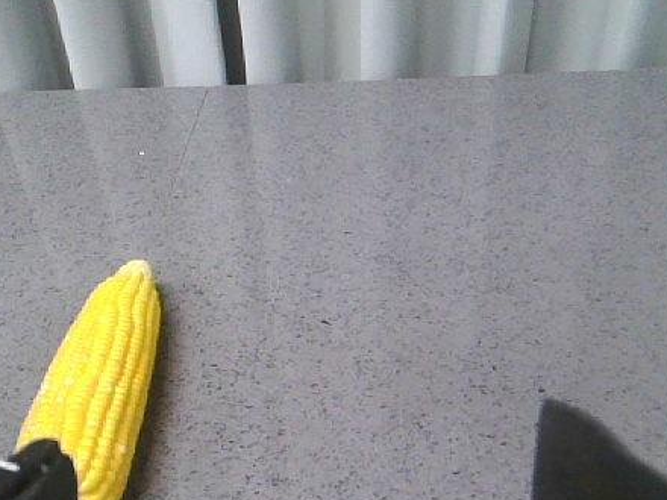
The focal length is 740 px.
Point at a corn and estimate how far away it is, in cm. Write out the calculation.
Position in the image: (90, 405)
Endpoints: (46, 376), (144, 403)
Span in pixels = √((144 - 46)² + (403 - 376)²) = 102 px
True span ≈ 4.8 cm
Depth = focal length · true span / span in pixels = 740 · 4.8 / 102 = 34.8 cm
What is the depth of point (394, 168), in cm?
58.7
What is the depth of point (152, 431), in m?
0.383
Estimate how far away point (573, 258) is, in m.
0.480
